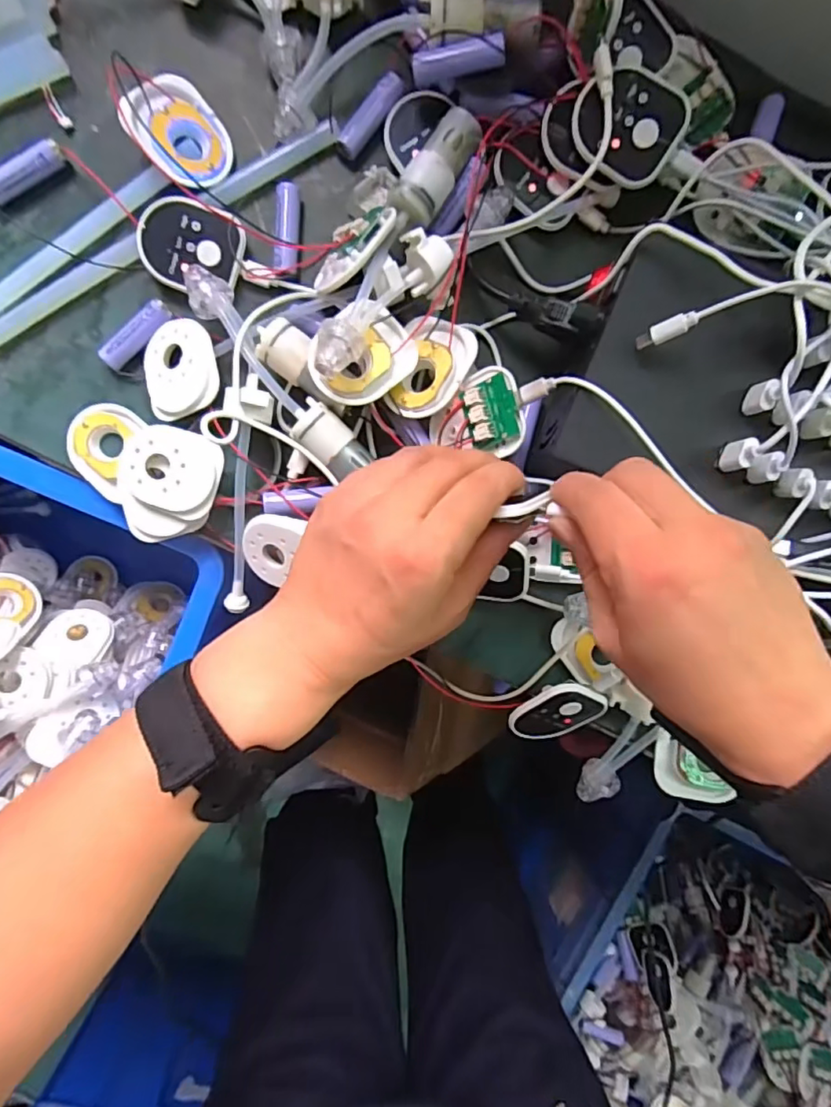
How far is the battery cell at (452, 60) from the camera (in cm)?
30.6
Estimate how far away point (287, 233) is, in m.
0.332
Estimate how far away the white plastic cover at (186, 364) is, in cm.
34.0
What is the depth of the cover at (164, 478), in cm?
33.7
